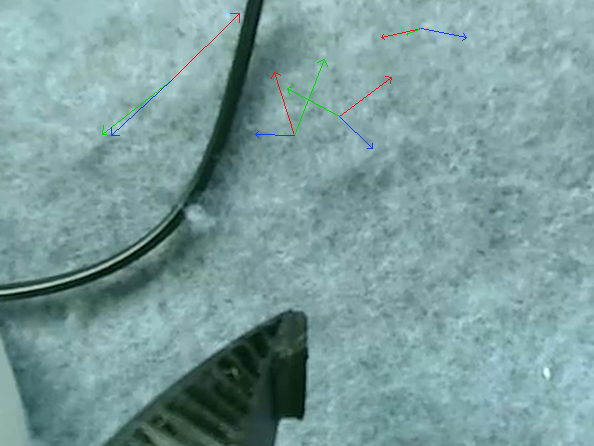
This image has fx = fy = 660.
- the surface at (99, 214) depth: 0.147 metres
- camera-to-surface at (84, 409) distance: 0.146 metres
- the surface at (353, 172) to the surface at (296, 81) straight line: 0.023 metres
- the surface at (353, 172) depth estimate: 0.138 metres
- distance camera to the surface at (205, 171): 0.143 metres
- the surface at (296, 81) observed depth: 0.141 metres
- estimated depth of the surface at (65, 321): 0.148 metres
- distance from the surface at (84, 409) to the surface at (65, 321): 0.019 metres
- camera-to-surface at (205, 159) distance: 0.143 metres
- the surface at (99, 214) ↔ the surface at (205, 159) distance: 0.026 metres
